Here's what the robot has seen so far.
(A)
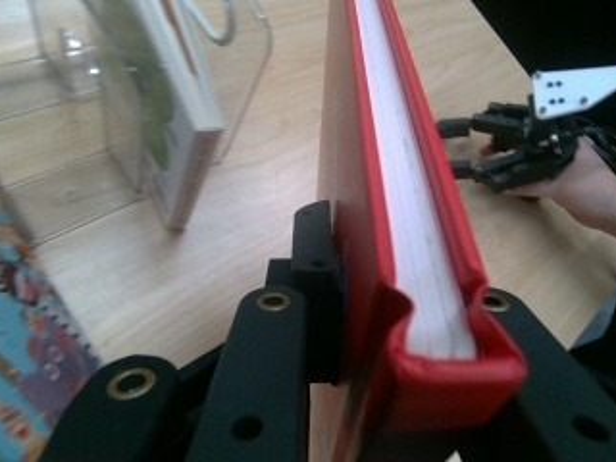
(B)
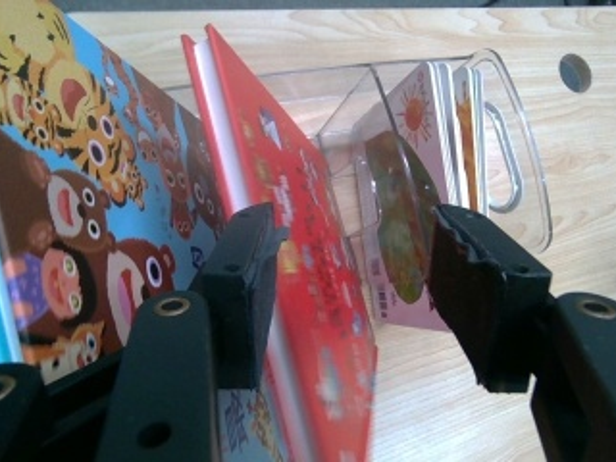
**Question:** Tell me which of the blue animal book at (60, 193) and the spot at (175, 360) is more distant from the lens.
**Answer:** the blue animal book at (60, 193)

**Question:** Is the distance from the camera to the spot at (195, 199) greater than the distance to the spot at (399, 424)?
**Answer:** nope

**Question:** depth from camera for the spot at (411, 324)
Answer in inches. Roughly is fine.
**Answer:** around 12 inches

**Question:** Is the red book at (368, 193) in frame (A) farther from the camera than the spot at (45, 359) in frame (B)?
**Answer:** nope

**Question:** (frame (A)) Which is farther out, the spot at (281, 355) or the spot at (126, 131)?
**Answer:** the spot at (126, 131)

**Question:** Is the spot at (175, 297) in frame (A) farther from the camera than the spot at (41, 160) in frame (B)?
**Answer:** yep

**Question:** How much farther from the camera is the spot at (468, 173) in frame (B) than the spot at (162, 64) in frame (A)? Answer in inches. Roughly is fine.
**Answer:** 2 inches

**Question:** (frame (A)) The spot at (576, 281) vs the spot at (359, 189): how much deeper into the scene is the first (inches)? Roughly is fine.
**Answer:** around 16 inches

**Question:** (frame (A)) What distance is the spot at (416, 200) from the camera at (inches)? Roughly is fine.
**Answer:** around 3 inches

